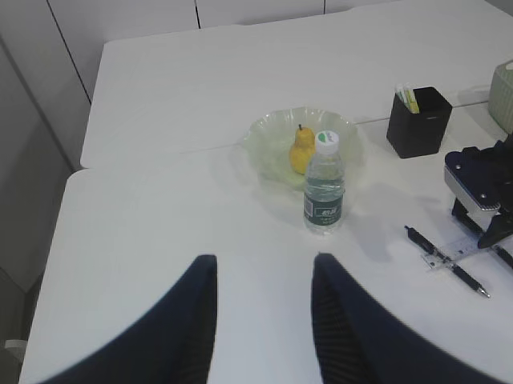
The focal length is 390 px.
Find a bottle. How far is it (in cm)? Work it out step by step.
Pixel: (325, 190)
Endpoints: (306, 181), (344, 183)
Size in the image = √((344 − 306)² + (183 − 181)²) = 38 px
Real size ≈ 5.4 cm
Distance from the camera = focal length × real size / size in the image = 390 × 5.4 / 38 = 55.4 cm
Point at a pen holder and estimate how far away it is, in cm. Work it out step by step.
Pixel: (414, 134)
Endpoints: (411, 156), (426, 87)
Size in the image = √((426 − 411)² + (156 − 87)²) = 71 px
Real size ≈ 13.0 cm
Distance from the camera = focal length × real size / size in the image = 390 × 13.0 / 71 = 71.4 cm
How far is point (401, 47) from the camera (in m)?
1.060
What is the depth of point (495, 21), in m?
1.132
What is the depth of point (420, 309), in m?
0.525
